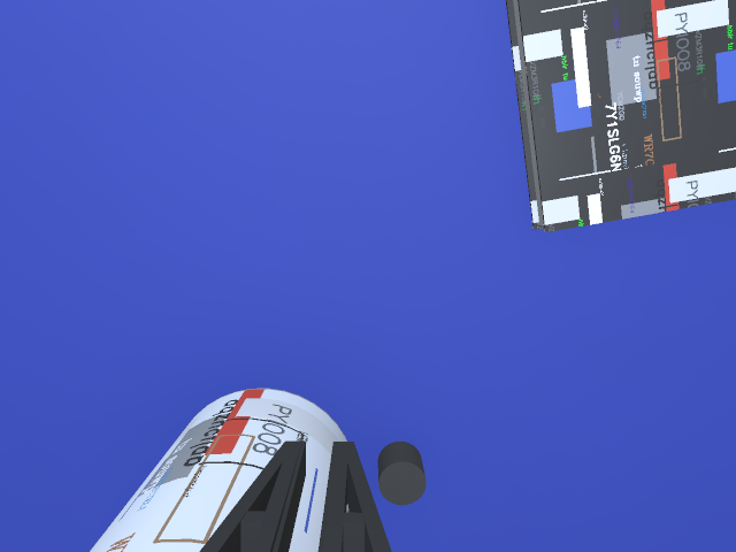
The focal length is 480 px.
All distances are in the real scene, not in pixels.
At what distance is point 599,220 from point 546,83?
0.151ft

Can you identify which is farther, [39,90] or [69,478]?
[69,478]

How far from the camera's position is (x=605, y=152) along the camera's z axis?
0.498ft

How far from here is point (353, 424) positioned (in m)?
0.179

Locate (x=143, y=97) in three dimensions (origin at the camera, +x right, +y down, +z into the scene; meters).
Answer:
(-0.074, -0.059, 0.160)

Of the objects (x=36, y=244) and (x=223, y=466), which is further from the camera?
(x=36, y=244)

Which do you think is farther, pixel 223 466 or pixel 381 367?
pixel 381 367

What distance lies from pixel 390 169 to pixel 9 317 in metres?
0.145

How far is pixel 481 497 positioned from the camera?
184 mm

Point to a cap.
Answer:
(401, 473)

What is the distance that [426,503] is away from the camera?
18.5 centimetres

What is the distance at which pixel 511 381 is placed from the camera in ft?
0.580

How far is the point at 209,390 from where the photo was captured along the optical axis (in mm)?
177

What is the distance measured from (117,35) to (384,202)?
10.2 cm

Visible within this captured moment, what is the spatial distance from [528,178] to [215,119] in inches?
4.21

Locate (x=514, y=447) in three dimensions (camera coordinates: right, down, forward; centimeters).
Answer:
(5.5, 6.4, 18.1)

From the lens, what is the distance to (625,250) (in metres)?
0.169

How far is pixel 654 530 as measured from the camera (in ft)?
0.613
